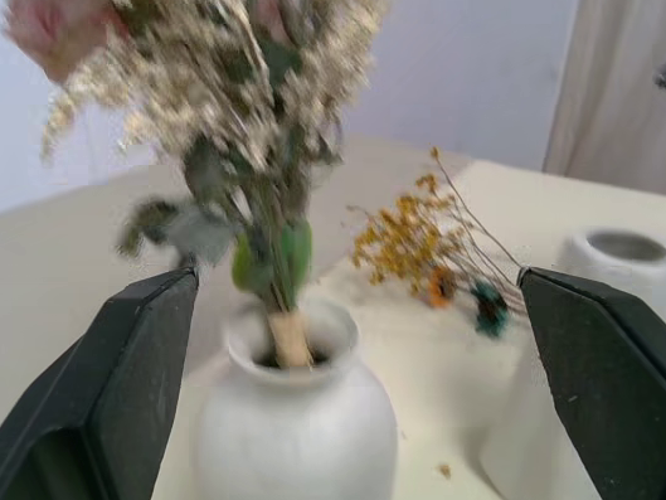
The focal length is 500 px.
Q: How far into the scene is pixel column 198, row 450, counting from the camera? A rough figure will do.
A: Depth: 18 centimeters.
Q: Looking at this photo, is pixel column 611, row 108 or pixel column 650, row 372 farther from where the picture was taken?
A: I think pixel column 611, row 108.
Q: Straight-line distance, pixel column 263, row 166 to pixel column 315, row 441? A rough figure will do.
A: Just about 9 centimeters.
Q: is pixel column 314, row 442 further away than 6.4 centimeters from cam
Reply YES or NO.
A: YES.
